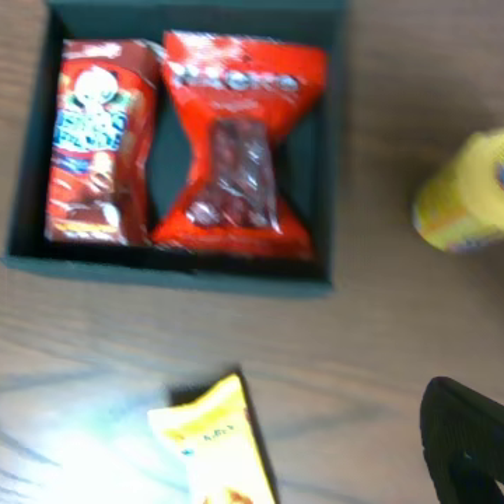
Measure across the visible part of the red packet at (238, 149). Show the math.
Physical size ≈ 14.9 cm
Edges: (231, 254), (246, 38)
Apparent size = √((246 − 231)² + (254 − 38)²) = 217 px
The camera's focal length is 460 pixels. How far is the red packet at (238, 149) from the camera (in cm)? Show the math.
Distance = focal length × physical size / apparent size = 460 × 14.9 / 217 = 31.6 cm
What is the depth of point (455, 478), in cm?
8.0
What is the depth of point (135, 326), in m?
0.334
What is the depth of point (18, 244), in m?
0.287
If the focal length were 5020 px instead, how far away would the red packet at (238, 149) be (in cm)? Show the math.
Distance = focal length × physical size / apparent size = 5020 × 14.9 / 217 = 344.7 cm
